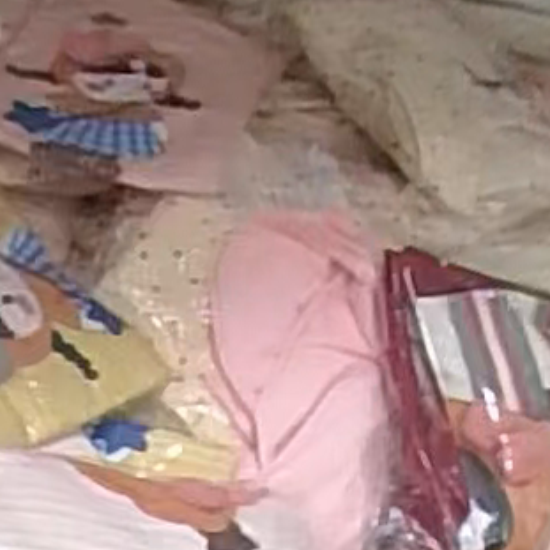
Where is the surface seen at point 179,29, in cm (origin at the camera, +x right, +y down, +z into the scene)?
(-8.1, -20.3, 108.7)

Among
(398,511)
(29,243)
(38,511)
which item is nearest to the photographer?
(38,511)

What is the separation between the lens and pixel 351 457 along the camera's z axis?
2.752ft

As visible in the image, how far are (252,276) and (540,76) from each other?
36.9cm

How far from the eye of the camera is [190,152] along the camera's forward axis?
38.30 inches

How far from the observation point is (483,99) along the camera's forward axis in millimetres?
1096

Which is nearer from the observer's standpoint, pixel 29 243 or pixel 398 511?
pixel 398 511

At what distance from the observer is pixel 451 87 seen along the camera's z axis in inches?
43.20

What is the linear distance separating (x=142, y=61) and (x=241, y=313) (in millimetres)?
257

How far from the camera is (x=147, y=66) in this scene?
1.030 meters

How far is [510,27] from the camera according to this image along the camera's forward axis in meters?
1.153

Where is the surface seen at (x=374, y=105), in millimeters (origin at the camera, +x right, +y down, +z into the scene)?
(81, -140, 1094)

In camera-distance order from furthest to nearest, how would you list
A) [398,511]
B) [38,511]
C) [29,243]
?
[29,243] > [398,511] > [38,511]

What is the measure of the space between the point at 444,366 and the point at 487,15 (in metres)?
0.427

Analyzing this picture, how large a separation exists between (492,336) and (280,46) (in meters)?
0.381

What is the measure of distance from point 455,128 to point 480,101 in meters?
0.047

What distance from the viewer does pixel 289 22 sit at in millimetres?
1108

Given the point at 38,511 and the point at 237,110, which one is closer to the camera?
the point at 38,511

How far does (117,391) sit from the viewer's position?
83.9 cm

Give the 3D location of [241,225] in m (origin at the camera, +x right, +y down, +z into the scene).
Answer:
(-0.024, -0.034, 0.904)

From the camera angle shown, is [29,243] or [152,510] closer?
[152,510]

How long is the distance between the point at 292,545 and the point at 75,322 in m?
0.229

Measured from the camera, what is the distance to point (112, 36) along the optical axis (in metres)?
1.040
